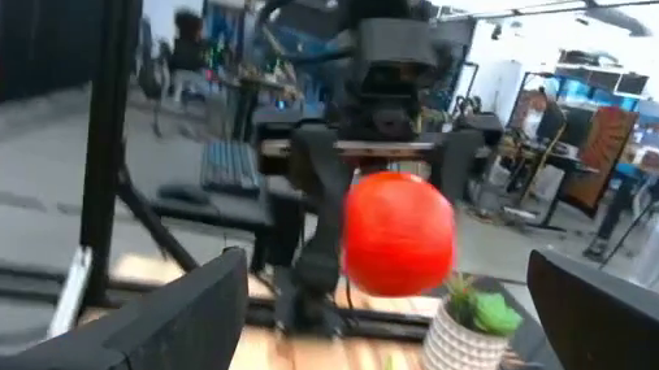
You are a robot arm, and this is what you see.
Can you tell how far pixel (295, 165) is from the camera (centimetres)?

About 30.2 cm.

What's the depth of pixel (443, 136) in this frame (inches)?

About 12.7 in.

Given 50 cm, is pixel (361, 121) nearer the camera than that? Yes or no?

Yes.

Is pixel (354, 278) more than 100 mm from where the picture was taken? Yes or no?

Yes.

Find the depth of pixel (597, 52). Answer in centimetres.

About 474.4 cm.

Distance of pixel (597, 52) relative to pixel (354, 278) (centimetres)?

About 571.5 cm.

